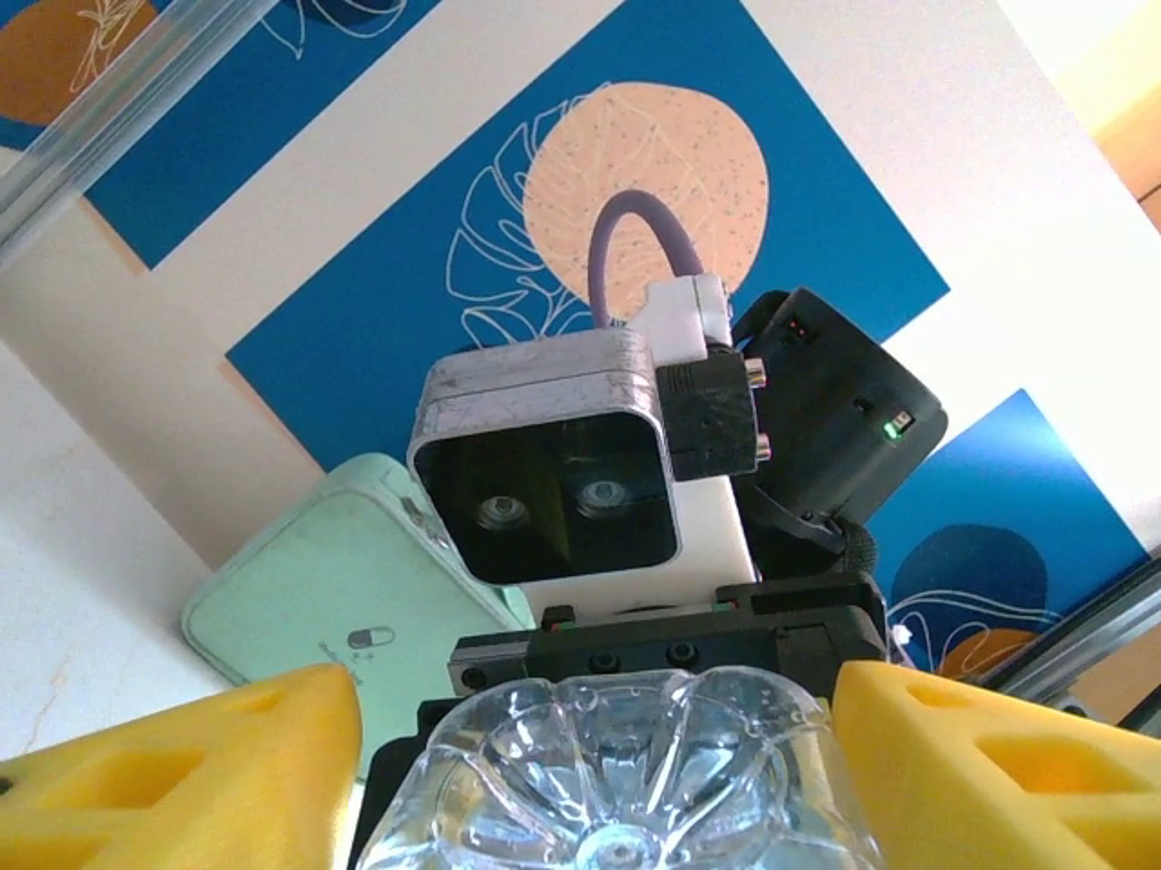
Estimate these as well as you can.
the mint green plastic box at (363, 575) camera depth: 59.5 centimeters
